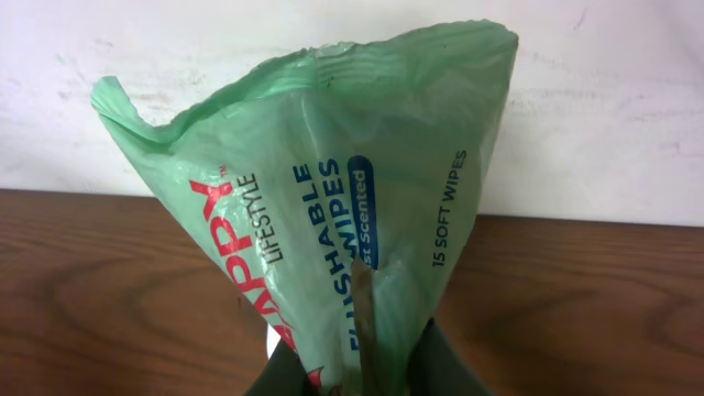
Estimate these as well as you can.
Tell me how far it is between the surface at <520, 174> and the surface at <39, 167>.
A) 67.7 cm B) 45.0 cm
B) 45.0 cm
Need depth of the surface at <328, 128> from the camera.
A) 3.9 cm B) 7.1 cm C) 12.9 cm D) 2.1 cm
B) 7.1 cm
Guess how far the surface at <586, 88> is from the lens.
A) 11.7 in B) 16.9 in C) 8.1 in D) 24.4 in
C) 8.1 in
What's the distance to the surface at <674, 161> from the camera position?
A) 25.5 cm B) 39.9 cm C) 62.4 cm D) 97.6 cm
A) 25.5 cm
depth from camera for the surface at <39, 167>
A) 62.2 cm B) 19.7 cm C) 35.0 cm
C) 35.0 cm
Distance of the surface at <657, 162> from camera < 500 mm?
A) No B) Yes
B) Yes
